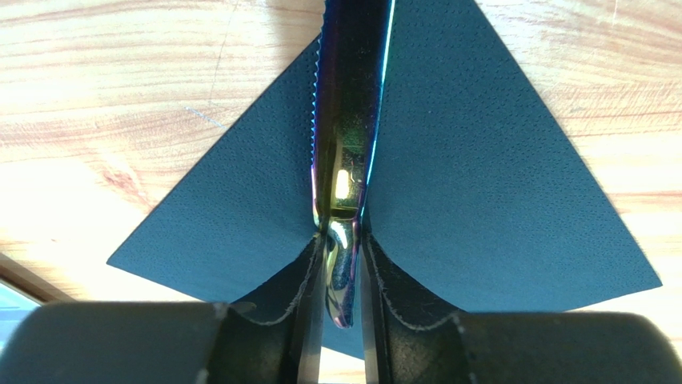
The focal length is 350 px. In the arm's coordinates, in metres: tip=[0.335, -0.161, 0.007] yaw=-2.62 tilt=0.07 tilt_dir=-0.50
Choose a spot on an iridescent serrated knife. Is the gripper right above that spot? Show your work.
Iridescent serrated knife: pixel (349, 120)
Where the gripper would land: (343, 237)
Gap right in the picture ≈ 0.002 m
Gap up in the picture ≈ 0.064 m
Picture right, in the arm's axes = (cos(yaw), sin(yaw)) = (cos(-2.62), sin(-2.62)) = (-0.867, -0.498)
Picture up, in the arm's axes = (-sin(yaw), cos(yaw)) = (0.498, -0.867)
Move = gap right · picture right + gap up · picture up = 0.002 · (-0.867, -0.498) + 0.064 · (0.498, -0.867) = (0.030, -0.056) m
New position = tip + move = (0.335, -0.161) + (0.030, -0.056) = (0.365, -0.217) m
Length of the move = √(0.030² + (-0.056)²) = 0.064 m
Lined up (within 0.02 m)? 0.064 ≥ 0.02, so no
